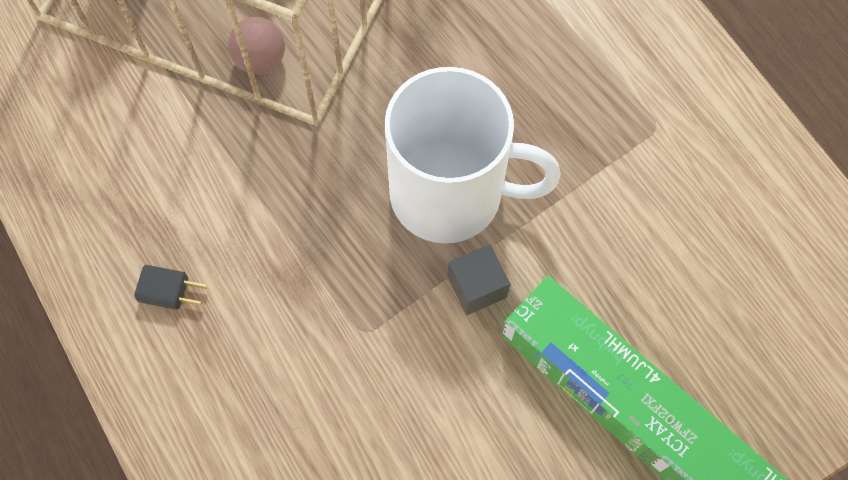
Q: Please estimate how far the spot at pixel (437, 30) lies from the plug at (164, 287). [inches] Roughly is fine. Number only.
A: 11
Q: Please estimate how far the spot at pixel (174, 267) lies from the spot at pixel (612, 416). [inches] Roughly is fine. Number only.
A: 13
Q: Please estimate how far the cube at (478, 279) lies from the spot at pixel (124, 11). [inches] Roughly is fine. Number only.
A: 12
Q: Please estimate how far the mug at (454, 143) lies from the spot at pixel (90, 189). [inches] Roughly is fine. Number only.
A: 11
